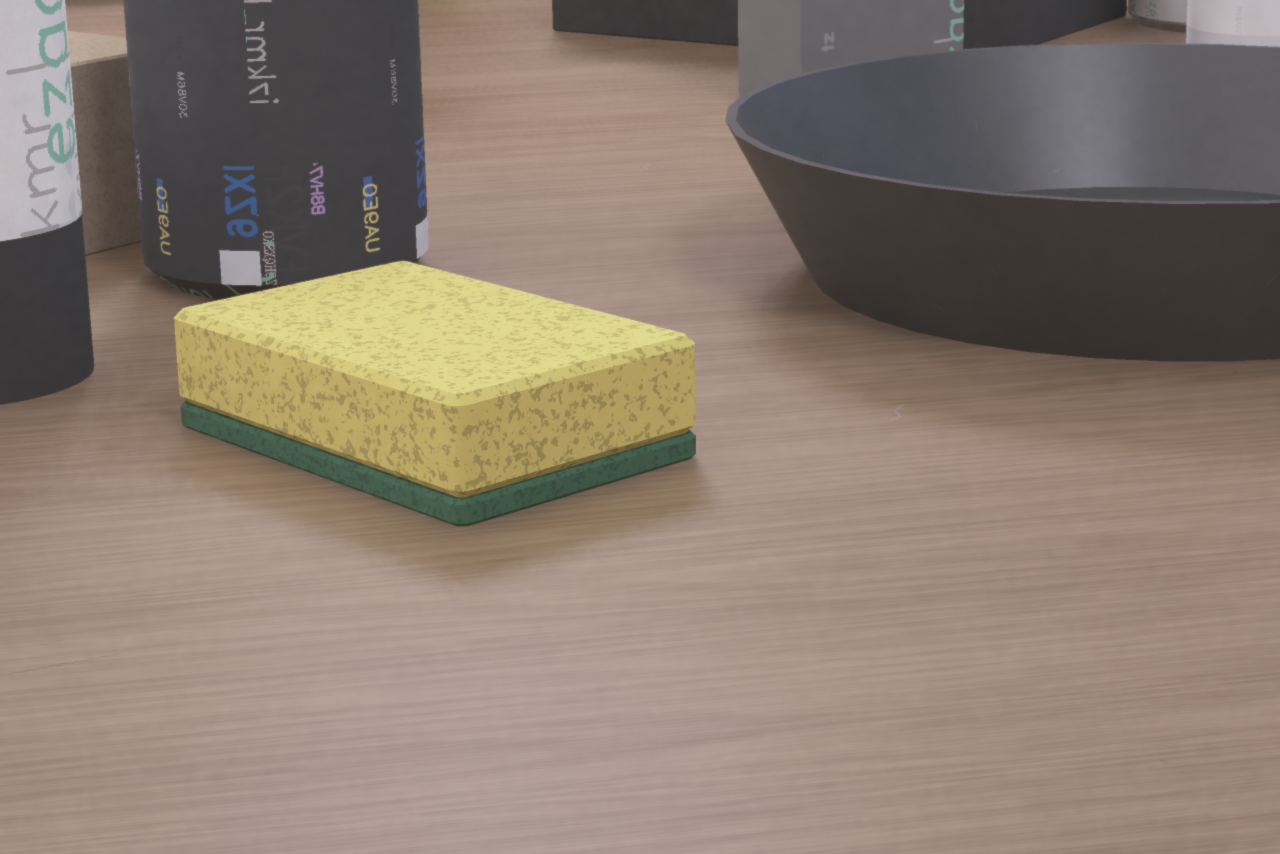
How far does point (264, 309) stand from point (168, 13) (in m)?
0.137

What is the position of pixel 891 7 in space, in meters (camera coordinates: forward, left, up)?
(1.013, -0.094, 0.157)

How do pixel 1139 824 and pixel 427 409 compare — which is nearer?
pixel 1139 824

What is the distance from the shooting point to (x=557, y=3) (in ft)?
3.933

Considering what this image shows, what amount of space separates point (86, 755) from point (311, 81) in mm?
310

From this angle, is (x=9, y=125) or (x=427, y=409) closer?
(x=427, y=409)

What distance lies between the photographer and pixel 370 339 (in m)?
0.594

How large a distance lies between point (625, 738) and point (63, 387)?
0.851 ft

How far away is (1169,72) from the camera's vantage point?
853 mm

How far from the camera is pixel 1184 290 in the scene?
0.652m

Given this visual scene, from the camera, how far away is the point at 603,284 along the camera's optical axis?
755mm

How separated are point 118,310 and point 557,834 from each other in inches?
14.08

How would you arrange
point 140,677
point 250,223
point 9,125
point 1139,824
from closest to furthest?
point 1139,824 < point 140,677 < point 9,125 < point 250,223

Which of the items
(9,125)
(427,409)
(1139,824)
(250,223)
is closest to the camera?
(1139,824)

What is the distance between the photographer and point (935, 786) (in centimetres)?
43.3

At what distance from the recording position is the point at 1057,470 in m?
0.587

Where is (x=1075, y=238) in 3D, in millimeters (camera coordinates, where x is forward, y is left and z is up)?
(647, -104, 45)

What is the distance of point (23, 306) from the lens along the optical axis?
649 mm

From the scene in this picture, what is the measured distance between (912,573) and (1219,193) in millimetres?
347

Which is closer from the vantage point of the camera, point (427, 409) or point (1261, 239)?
point (427, 409)

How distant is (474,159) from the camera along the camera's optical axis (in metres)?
0.929

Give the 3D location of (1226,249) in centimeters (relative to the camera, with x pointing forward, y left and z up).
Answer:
(64.2, -13.9, 4.2)

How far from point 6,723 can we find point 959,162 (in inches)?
17.66
